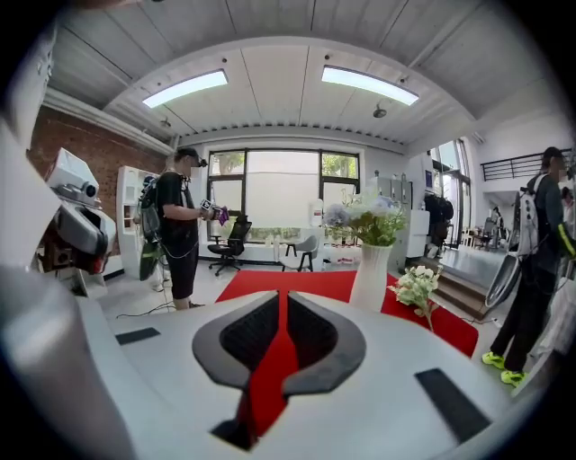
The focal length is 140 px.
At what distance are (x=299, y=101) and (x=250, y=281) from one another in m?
2.535

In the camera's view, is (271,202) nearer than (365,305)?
No

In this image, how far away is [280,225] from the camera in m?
3.122

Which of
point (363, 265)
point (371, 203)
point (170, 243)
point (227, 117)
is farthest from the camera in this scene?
point (227, 117)

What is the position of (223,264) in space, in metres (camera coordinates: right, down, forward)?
(-1.170, 0.722, 2.396)

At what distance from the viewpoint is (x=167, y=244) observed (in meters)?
0.762

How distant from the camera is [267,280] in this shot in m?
0.595

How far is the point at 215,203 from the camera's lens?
3073 millimetres

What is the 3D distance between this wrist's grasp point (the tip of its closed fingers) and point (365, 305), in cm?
30.8

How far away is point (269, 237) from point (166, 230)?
234.0cm

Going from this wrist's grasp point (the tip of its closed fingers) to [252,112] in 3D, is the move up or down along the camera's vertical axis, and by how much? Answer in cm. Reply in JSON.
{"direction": "up", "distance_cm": 209.9}

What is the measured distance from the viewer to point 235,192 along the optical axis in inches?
119.08

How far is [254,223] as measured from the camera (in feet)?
10.227

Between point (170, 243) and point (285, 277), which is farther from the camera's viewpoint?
point (170, 243)

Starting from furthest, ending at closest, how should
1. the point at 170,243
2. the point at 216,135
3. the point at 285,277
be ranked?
1. the point at 216,135
2. the point at 170,243
3. the point at 285,277

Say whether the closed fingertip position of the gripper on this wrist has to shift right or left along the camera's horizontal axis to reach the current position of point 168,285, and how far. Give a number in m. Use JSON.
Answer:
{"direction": "left", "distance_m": 1.798}

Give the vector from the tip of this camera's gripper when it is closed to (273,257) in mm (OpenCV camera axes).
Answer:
(-257, 603, 2726)

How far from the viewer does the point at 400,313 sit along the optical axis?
329mm

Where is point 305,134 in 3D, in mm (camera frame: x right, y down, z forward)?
(408, -1891, 2463)

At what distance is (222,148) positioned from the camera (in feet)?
9.265

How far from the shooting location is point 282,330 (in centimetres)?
31.6

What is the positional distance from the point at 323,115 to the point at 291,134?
2.431ft

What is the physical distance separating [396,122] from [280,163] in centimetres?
256.0

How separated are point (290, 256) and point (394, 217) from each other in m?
1.929

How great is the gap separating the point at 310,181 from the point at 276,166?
830 mm

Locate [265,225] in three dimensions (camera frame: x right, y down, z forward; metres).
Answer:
(-0.456, -0.012, 3.127)
